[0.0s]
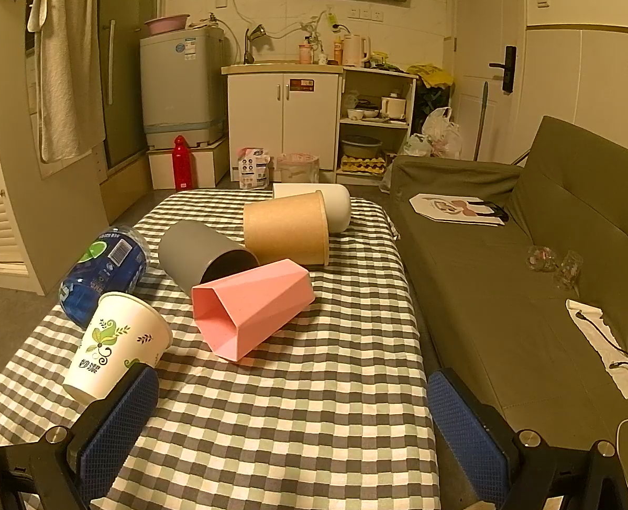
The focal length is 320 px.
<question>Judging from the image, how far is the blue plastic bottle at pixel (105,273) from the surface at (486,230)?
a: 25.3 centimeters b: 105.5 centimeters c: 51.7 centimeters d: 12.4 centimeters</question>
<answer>b</answer>
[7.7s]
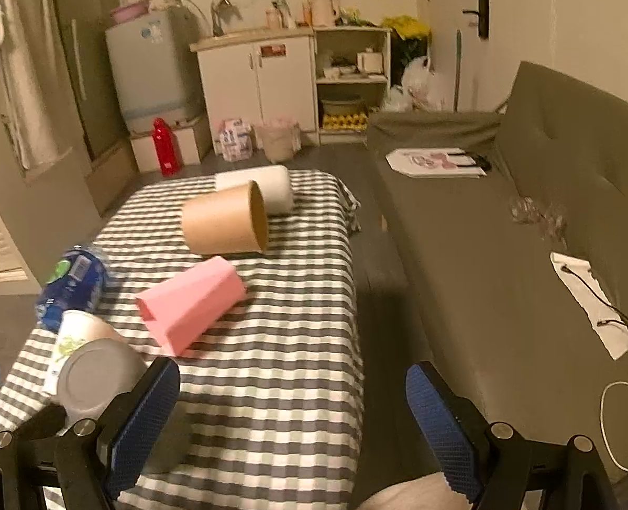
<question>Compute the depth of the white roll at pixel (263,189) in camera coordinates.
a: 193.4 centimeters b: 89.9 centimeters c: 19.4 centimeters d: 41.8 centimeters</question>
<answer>d</answer>
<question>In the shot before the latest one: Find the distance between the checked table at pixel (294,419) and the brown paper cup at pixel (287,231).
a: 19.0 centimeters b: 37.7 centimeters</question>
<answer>a</answer>
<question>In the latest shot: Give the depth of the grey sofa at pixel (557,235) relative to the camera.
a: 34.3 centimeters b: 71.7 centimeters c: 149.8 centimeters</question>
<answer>b</answer>
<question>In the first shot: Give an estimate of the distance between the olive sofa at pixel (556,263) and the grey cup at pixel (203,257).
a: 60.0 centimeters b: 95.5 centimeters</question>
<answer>b</answer>
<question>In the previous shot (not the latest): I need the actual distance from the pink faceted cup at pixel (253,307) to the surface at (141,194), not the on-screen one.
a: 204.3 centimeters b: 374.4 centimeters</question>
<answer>a</answer>
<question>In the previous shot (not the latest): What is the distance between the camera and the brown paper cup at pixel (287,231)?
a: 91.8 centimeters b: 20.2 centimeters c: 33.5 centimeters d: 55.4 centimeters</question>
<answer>c</answer>
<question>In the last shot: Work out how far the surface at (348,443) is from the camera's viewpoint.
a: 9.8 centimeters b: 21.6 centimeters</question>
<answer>b</answer>
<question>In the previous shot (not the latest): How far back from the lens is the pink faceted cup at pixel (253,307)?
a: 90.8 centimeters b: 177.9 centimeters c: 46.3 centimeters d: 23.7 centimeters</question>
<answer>d</answer>
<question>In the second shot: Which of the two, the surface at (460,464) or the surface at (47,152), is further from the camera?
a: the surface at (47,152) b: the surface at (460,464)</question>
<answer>a</answer>
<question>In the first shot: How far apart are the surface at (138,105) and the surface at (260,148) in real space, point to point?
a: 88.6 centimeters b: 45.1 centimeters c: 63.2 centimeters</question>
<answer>a</answer>
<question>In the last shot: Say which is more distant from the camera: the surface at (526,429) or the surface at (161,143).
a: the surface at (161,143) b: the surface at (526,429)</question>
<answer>a</answer>
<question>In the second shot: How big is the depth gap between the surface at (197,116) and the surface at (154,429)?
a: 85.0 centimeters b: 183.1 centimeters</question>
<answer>b</answer>
